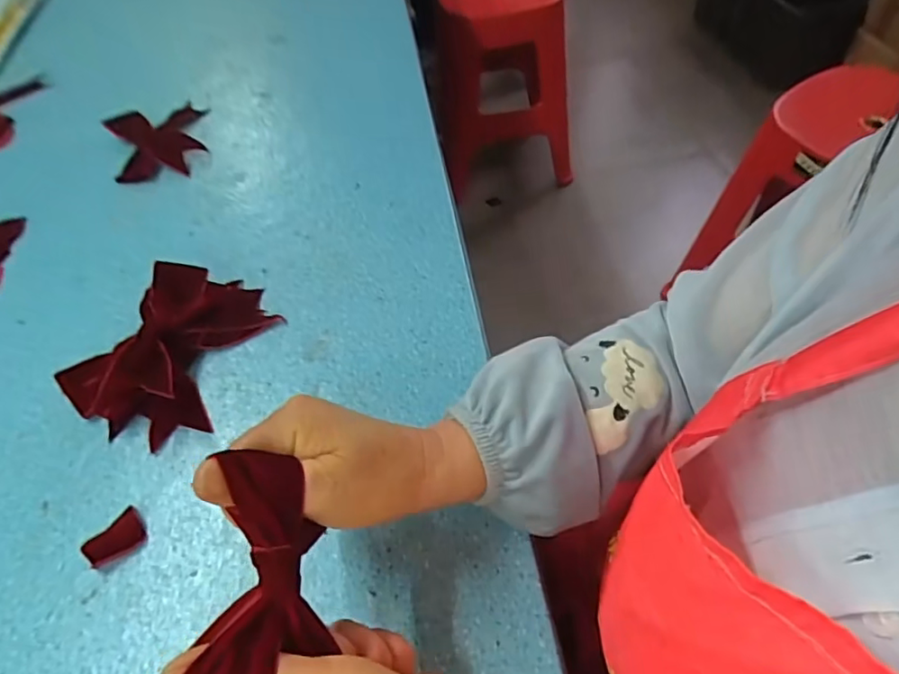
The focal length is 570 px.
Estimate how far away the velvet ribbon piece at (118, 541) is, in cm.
34.9
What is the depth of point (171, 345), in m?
0.40
